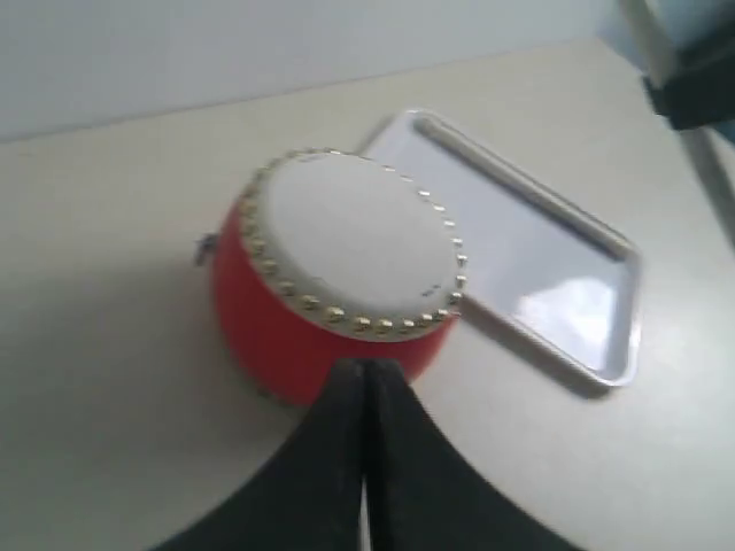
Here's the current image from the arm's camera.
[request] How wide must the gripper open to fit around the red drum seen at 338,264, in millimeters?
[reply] Measured across, the red drum seen at 338,264 comes to 135 mm.
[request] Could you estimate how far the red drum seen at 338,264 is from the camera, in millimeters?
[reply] The range from the camera to the red drum seen at 338,264 is 276 mm.
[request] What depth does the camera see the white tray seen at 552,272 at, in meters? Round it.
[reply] The range from the camera to the white tray seen at 552,272 is 0.50 m.
